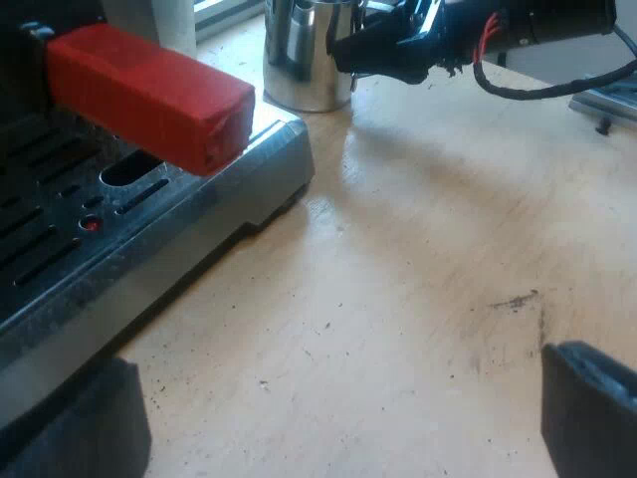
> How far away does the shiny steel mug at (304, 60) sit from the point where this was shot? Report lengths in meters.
The camera is 0.475 m from the shiny steel mug at (304, 60).
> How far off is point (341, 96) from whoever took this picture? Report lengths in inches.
The depth is 20.0 in.
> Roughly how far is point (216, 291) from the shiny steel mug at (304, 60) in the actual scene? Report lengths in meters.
My estimate is 0.220 m.
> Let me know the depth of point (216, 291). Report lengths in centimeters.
The depth is 34.9 cm.
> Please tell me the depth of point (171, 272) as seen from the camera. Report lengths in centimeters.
Somewhere near 31.5 cm.
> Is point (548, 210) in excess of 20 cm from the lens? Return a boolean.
true
